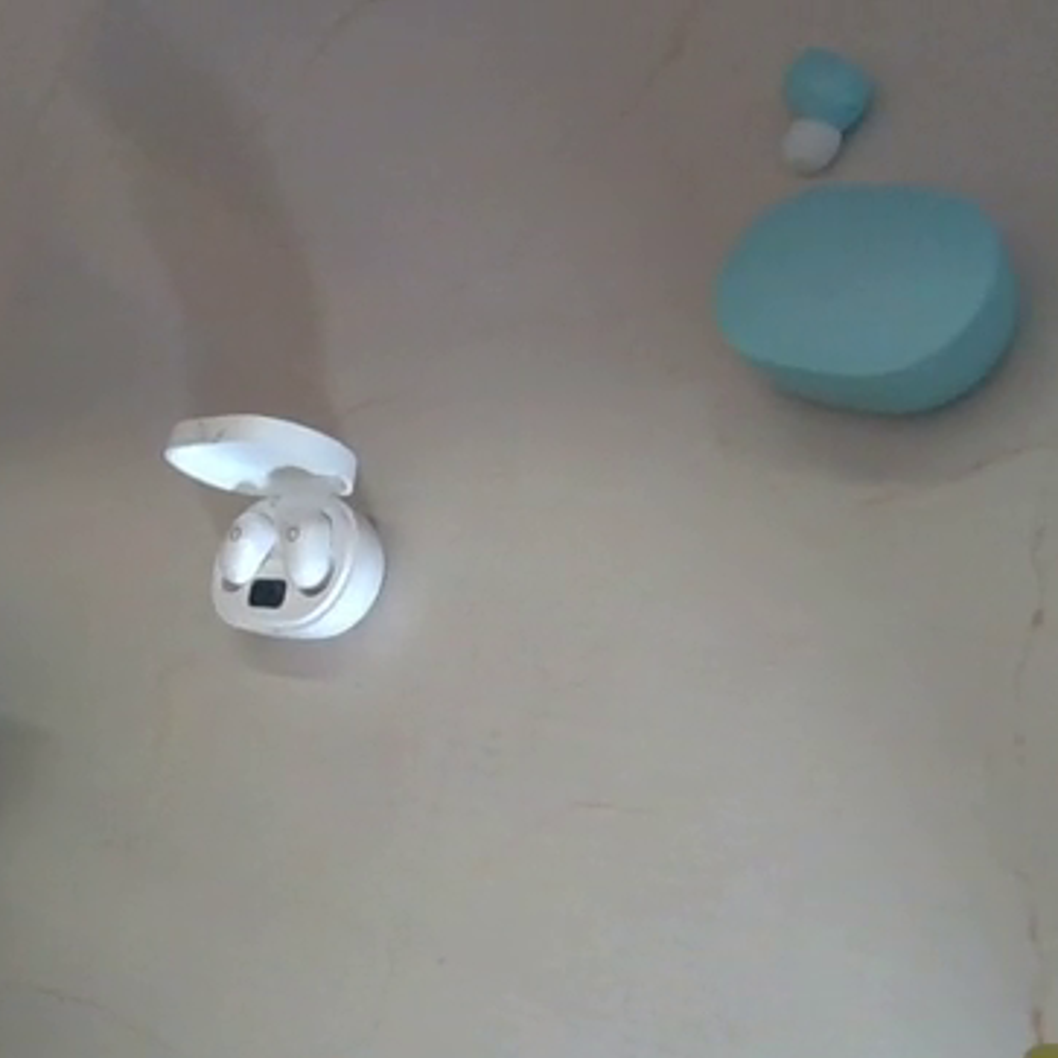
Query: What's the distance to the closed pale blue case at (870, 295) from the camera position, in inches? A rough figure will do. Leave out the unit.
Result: 9
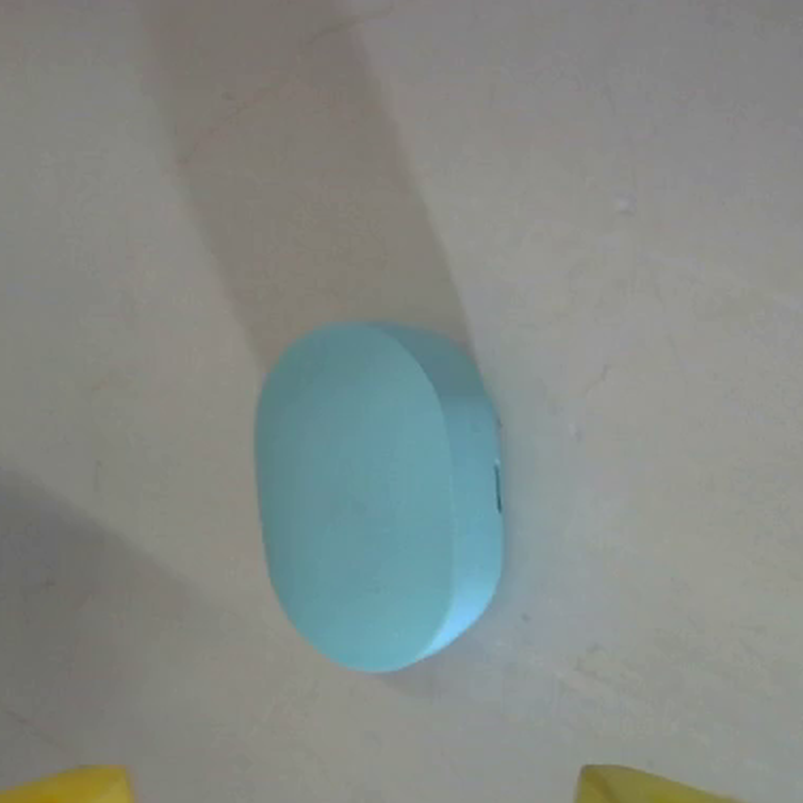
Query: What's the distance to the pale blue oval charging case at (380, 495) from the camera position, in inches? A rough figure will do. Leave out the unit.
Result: 5
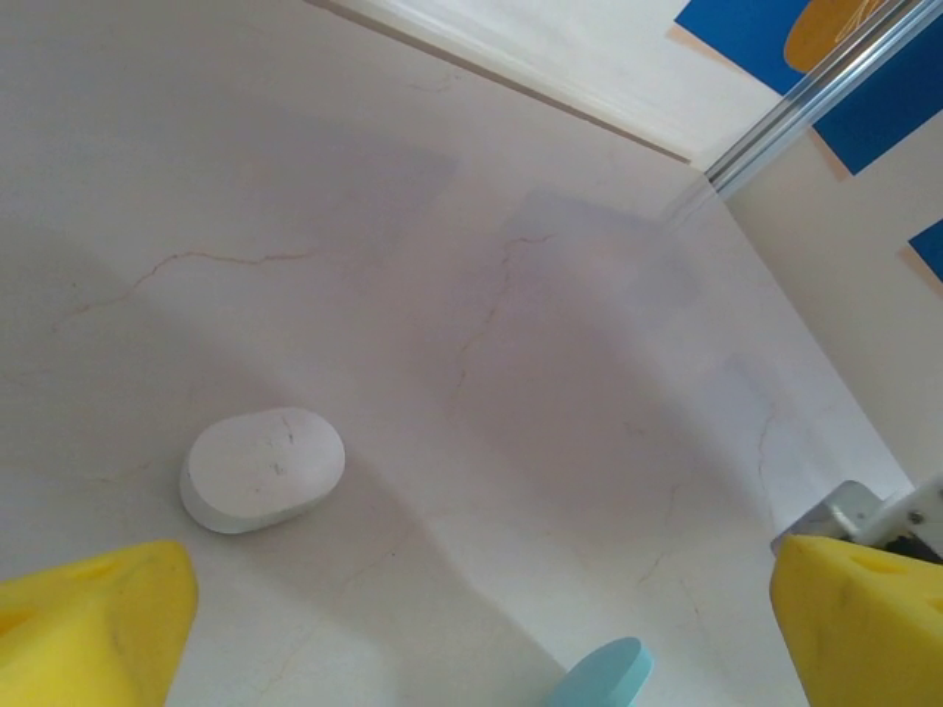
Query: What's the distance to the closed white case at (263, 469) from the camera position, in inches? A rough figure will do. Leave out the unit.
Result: 8
